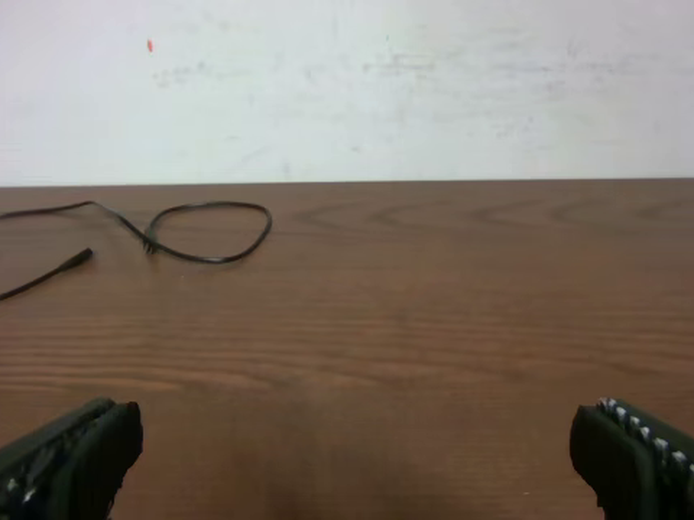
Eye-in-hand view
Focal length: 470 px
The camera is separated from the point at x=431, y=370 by 33 centimetres.
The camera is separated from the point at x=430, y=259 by 45 centimetres.
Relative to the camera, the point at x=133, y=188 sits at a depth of 61 centimetres.
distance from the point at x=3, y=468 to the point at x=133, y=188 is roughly 60 centimetres
